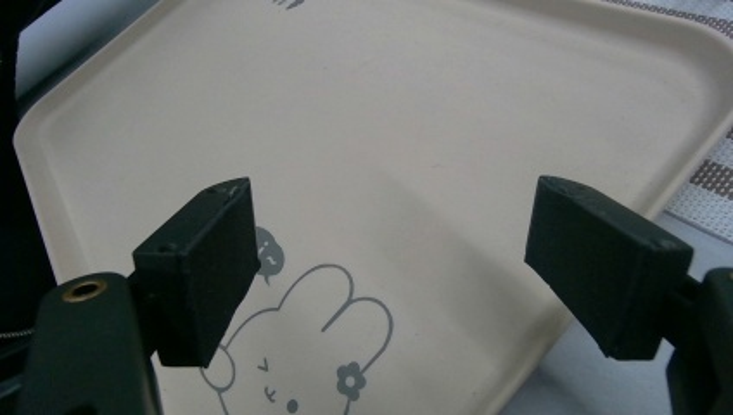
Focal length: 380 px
Find the distance between pixel (54, 59) and the camera. Use inches. Use a full sentence.
=> The range from the camera to pixel (54, 59) is 14.1 inches.
Find the distance between pixel (208, 99) and the camera. Use inches. Use a full sentence.
=> The range from the camera to pixel (208, 99) is 9.6 inches.
Find the distance between pixel (697, 294) and the camera. Use inches. Use a full sentence.
=> The range from the camera to pixel (697, 294) is 2.6 inches.
Find the distance between pixel (108, 108) and the camera. Use inches. Use a full sentence.
=> The range from the camera to pixel (108, 108) is 11.0 inches.
Find the distance between pixel (657, 253) and the camera. Use inches. Use a full sentence.
=> The range from the camera to pixel (657, 253) is 2.6 inches.
Find the distance between pixel (348, 256) and the camera. Use inches. Use a full sentence.
=> The range from the camera to pixel (348, 256) is 6.1 inches.
Please determine how far apart pixel (697, 294) and pixel (54, 59) are. Use inches. Use a full sentence.
=> The segment joining pixel (697, 294) and pixel (54, 59) has a length of 19.3 inches.
